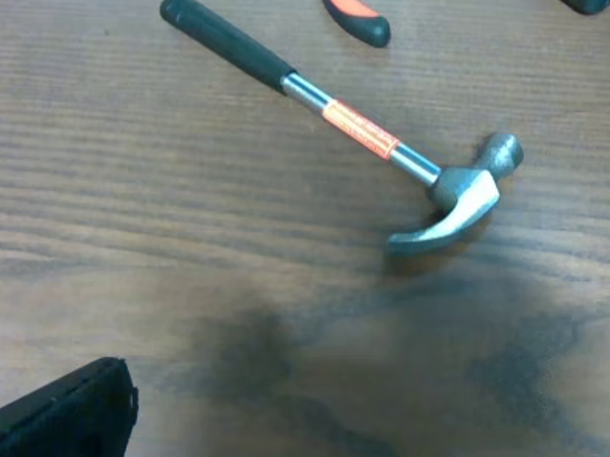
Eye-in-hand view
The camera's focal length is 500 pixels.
whats closer to the camera the surface at (125,379) or the surface at (185,346)
surface at (125,379)
Please tell me whether the surface at (67,50) or the surface at (194,413) is farther from the camera.
surface at (67,50)
camera to the surface at (216,230) distance pls
Report lengths in m. Leave out the unit.
0.200
Check whether the distance from the camera to the surface at (445,33) is below 0.1 meters.
no
The surface at (67,50) from the surface at (194,413), distance (m)? Leave out the unit.
0.183
Depth to the surface at (344,199), please. Report lengths in m. Leave out the unit.
0.198
Kindly provide the distance between the surface at (125,379) and the surface at (216,230). Report lengths in m. Leave out the unit.
0.104
